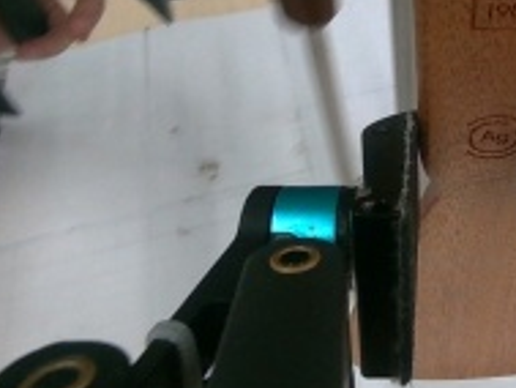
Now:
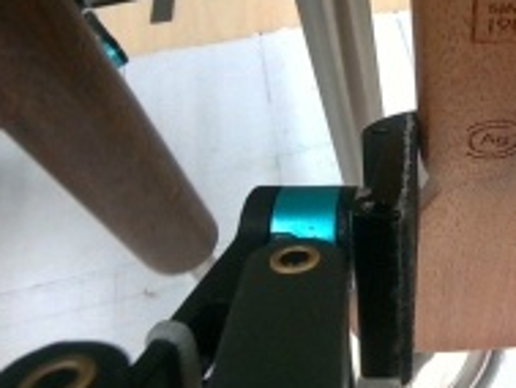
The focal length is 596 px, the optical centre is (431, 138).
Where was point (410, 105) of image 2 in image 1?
hidden
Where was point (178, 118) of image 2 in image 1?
[201, 79]
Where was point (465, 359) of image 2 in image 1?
hidden
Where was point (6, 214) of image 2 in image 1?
[39, 167]
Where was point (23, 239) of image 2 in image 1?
[57, 188]
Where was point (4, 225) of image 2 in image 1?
[37, 177]
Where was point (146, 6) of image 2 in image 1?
out of view
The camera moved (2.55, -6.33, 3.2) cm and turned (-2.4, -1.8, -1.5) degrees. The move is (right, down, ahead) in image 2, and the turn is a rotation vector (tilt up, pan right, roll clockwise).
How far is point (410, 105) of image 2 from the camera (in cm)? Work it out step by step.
In image 1: hidden, so can't triangulate
Depth by eye: about 49.9 cm
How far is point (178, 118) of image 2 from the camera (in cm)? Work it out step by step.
In image 1: (201, 79)
Lens distortion: small
Without the rotation = (201, 79) rotated by (2.4, 1.8, 1.5) degrees = (223, 49)
Parallax in y = 49 - 118 = -69 px
Pixels from centre = 49 - 138 = -89 px
Depth = (focal length * move down - pixels from centre * move ahead) / parallax = (596 * (-6.33) - (-89) * 3.2) / (-69) = (-3772.68 - (-284.8)) / (-69) = -3487.88 / (-69) = 50.5 cm
